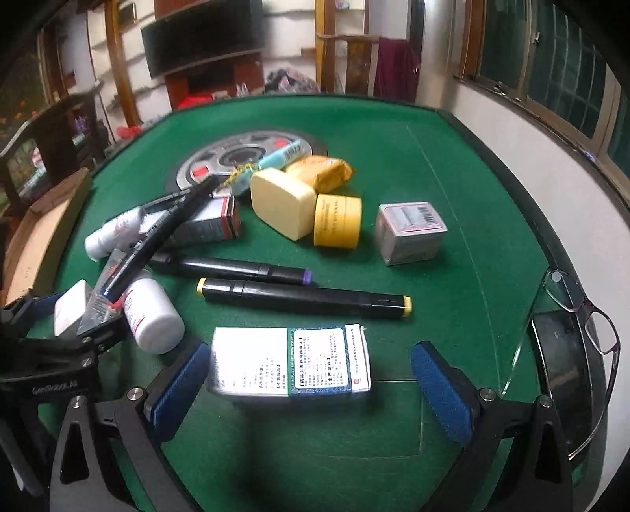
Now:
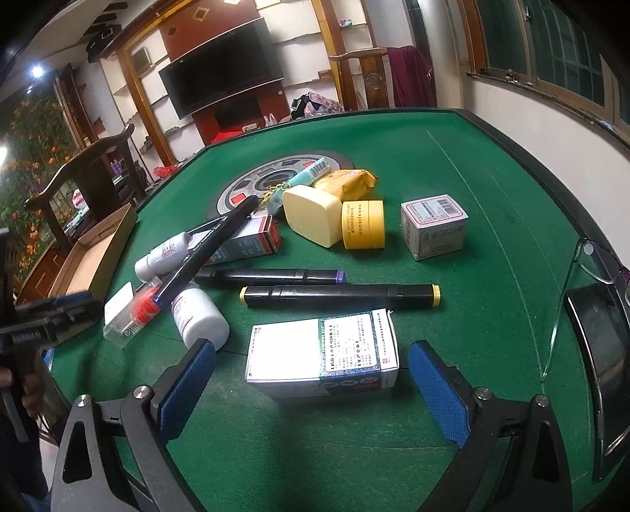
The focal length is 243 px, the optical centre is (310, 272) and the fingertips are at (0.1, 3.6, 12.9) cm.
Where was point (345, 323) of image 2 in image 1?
[317, 336]
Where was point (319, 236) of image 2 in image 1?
[287, 227]
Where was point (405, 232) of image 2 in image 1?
[379, 235]
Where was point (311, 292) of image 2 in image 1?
[276, 291]
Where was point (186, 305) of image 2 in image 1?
[138, 298]
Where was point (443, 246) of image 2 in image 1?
[416, 254]
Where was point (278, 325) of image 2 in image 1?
[243, 329]
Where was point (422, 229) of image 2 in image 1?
[400, 237]
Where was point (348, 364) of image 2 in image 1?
[319, 382]
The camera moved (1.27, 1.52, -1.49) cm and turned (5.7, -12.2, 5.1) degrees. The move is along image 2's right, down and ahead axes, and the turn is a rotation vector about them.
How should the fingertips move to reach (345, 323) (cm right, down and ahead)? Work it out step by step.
In image 1: (317, 336)
Lens distortion: small
Corrected for the turn = (317, 336) rotated by (-5.7, 12.2, -5.1) degrees = (378, 362)
Shift in y = 362 − 323 = 39 px
Pixels from centre = 362 − 272 = 90 px
Depth = (focal length × move down − pixels from centre × move ahead) ÷ shift = (243 × 1.52 − 90 × (-1.49)) ÷ 39 = (369.36 − (-134.1)) ÷ 39 = 503.46 ÷ 39 = 12.9 cm
Right of the camera = (x − centre x) × depth ÷ focal length = (345 − 310) × 12.9 ÷ 243 = 1.9 cm
Down from the camera = (y − centre y) × depth ÷ focal length = (323 − 272) × 12.9 ÷ 243 = 2.7 cm
From the fingertips = (right, down, depth) − fingertips = (1.9, 2.7, 12.9) − (0.1, 3.6, 12.9) = (1.8, -0.9, 0.0) cm
Would closing now pinch that exact spot? yes
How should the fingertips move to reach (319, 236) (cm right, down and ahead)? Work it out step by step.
In image 1: (287, 227)
Lens distortion: small
Corrected for the turn = (287, 227) rotated by (-5.7, 12.2, -5.1) degrees = (336, 252)
Shift in x = 336 − 319 = 17 px
Pixels from centre = 336 − 310 = 26 px
Depth = (focal length × move right − pixels from centre × move ahead) ÷ shift = (243 × 1.27 − 26 × (-1.49)) ÷ 17 = (308.61 − (-38.74)) ÷ 17 = 347.35 ÷ 17 = 20.4 cm
Right of the camera = (x − centre x) × depth ÷ focal length = (319 − 310) × 20.4 ÷ 243 = 0.8 cm
Down from the camera = (y − centre y) × depth ÷ focal length = (236 − 272) × 20.4 ÷ 243 = -3.0 cm
From the fingertips = (right, down, depth) − fingertips = (0.8, -3.0, 20.4) − (0.1, 3.6, 12.9) = (0.7, -6.6, 7.5) cm
Would closing now pinch that exact spot? no
